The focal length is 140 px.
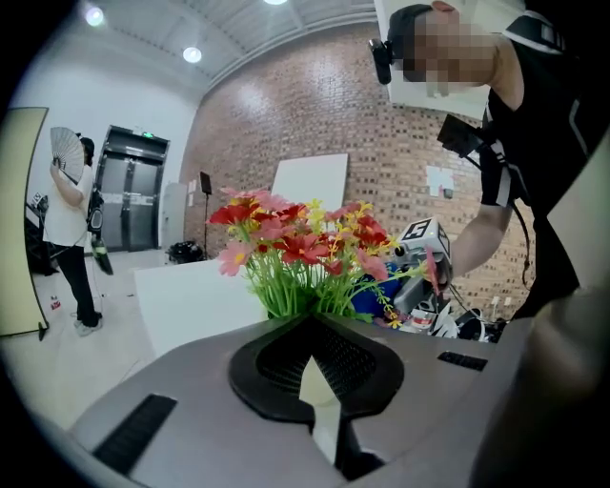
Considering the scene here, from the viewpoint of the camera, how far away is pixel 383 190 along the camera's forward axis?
1.306 meters

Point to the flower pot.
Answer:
(303, 303)

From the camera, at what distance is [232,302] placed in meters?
0.301

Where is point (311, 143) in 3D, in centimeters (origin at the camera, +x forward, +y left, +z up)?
(157.5, -1.3, 124.3)

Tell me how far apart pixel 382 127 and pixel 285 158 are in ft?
4.062

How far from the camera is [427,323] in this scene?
98.5cm

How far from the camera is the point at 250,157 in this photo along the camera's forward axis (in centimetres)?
198.9

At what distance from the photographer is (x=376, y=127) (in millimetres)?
1257

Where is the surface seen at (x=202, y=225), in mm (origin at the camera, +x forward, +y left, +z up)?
(2647, 2287, 392)

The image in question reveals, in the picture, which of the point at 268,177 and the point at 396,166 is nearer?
the point at 396,166

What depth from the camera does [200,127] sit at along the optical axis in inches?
109.16

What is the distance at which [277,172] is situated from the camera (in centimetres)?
168.7

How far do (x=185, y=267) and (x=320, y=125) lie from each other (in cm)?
199.6

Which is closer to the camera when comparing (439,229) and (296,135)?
(439,229)

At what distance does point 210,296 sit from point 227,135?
130.34 inches

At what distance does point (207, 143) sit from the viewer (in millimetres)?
2564

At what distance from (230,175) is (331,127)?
1.825m

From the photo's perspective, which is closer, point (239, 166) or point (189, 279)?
point (189, 279)
